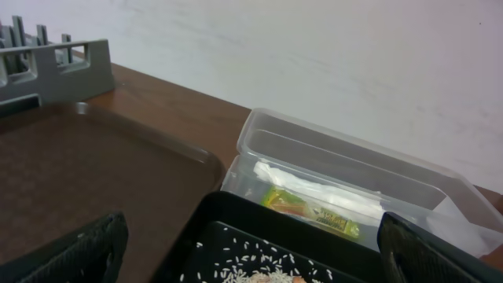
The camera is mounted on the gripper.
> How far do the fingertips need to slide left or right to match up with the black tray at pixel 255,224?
0.7 cm right
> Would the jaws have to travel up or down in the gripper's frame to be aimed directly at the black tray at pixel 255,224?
Down
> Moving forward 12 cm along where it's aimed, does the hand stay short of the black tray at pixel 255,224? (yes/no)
Yes
